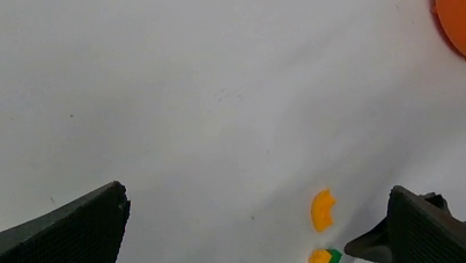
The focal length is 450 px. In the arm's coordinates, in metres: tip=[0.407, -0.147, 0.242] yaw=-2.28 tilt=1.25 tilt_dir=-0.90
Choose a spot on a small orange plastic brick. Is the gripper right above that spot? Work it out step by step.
Small orange plastic brick: at (322, 217)
Going straight down, the gripper lands at: (113, 241)
Gap right in the picture: about 0.191 m
Gap up in the picture: about 0.034 m
Picture right, in the arm's axes = (cos(yaw), sin(yaw)) = (cos(-2.28), sin(-2.28)) = (-0.651, -0.759)
Picture up, in the arm's axes = (-sin(yaw), cos(yaw)) = (0.759, -0.651)
Move = gap right * picture right + gap up * picture up = 0.191 * (-0.651, -0.759) + 0.034 * (0.759, -0.651) = (-0.099, -0.167) m
New position = tip + move = (0.407, -0.147) + (-0.099, -0.167) = (0.308, -0.314) m
Distance to move = sqrt((-0.099)^2 + (-0.167)^2) = 0.194 m
Lined up (within 0.02 m)? 0.194 >= 0.02, so no
